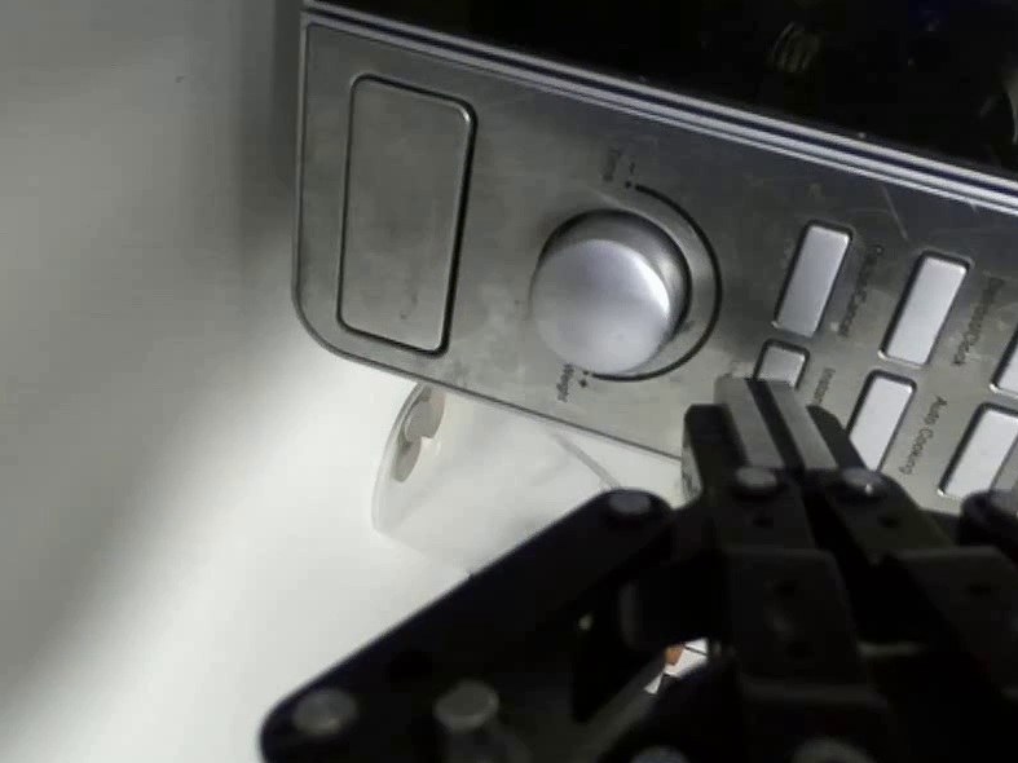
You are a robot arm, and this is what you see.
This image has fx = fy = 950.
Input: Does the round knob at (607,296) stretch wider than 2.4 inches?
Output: no
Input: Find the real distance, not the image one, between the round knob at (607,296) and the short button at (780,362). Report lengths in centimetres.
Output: 3.7 centimetres
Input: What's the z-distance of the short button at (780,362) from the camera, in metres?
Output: 0.185 metres
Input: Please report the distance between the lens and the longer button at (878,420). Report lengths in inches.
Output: 7.3 inches
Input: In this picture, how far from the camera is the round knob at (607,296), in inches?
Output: 7.1 inches
